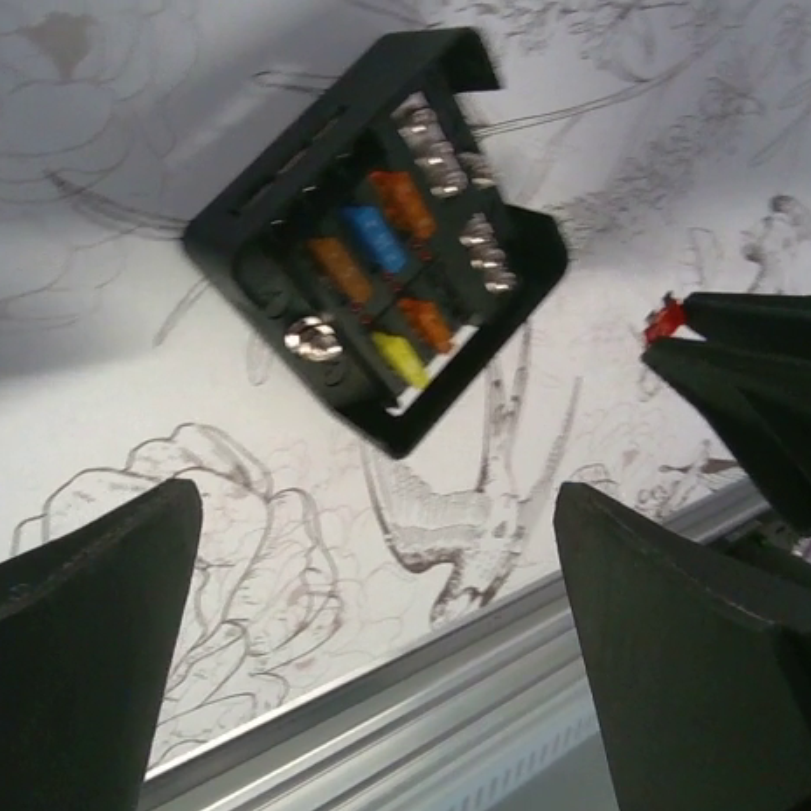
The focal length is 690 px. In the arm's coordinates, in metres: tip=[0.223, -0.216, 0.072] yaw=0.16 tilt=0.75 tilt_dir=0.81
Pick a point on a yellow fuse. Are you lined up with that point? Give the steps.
Yellow fuse: at (392, 346)
Where the gripper would land if it went straight down: (222, 391)
Gap right in the picture ≈ 0.038 m
Gap up in the picture ≈ 0.015 m
Picture right, in the arm's axes = (cos(yaw), sin(yaw)) = (cos(0.16), sin(0.16)) = (0.987, 0.159)
Picture up, in the arm's axes = (-sin(yaw), cos(yaw)) = (-0.159, 0.987)
Move = gap right · picture right + gap up · picture up = 0.038 · (0.987, 0.159) + 0.015 · (-0.159, 0.987) = (0.035, 0.021) m
New position = tip + move = (0.223, -0.216) + (0.035, 0.021) = (0.258, -0.195) m
Length of the move = √(0.035² + 0.021²) = 0.041 m
Lined up (within 0.02 m)? 0.041 ≥ 0.02, so no
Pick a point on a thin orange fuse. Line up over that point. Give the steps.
Thin orange fuse: at (331, 252)
Where the gripper would land if it went straight down: (222, 391)
Gap right in the picture ≈ 0.018 m
Gap up in the picture ≈ 0.044 m
Picture right, in the arm's axes = (cos(yaw), sin(yaw)) = (cos(0.16), sin(0.16)) = (0.987, 0.159)
Picture up, in the arm's axes = (-sin(yaw), cos(yaw)) = (-0.159, 0.987)
Move = gap right · picture right + gap up · picture up = 0.018 · (0.987, 0.159) + 0.044 · (-0.159, 0.987) = (0.011, 0.046) m
New position = tip + move = (0.223, -0.216) + (0.011, 0.046) = (0.234, -0.170) m
Length of the move = √(0.011² + 0.046²) = 0.047 m
Lined up before moving (within 0.02 m)? 0.047 ≥ 0.02, so no
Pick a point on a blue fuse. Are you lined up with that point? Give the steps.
Blue fuse: at (366, 217)
Where the gripper would land if it went straight down: (222, 391)
Gap right in the picture ≈ 0.029 m
Gap up in the picture ≈ 0.051 m
Picture right, in the arm's axes = (cos(yaw), sin(yaw)) = (cos(0.16), sin(0.16)) = (0.987, 0.159)
Picture up, in the arm's axes = (-sin(yaw), cos(yaw)) = (-0.159, 0.987)
Move = gap right · picture right + gap up · picture up = 0.029 · (0.987, 0.159) + 0.051 · (-0.159, 0.987) = (0.021, 0.055) m
New position = tip + move = (0.223, -0.216) + (0.021, 0.055) = (0.244, -0.161) m
Length of the move = √(0.021² + 0.055²) = 0.059 m
Lined up (within 0.02 m)? 0.059 ≥ 0.02, so no
